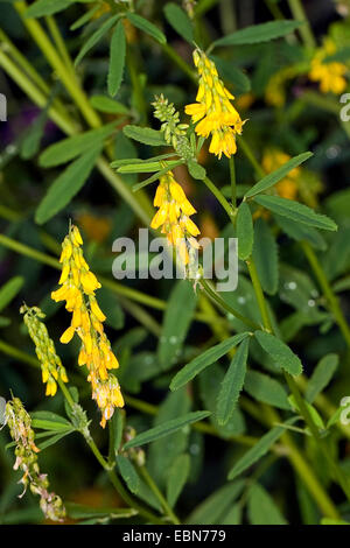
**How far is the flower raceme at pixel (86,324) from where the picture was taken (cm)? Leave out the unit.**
30.0

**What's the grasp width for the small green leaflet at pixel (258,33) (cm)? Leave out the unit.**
0.6

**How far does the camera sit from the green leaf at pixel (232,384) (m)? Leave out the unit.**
0.324

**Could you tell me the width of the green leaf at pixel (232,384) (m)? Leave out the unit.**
0.005

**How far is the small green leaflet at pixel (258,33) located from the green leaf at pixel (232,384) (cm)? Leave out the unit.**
13.2

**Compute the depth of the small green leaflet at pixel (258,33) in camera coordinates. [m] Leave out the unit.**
0.408

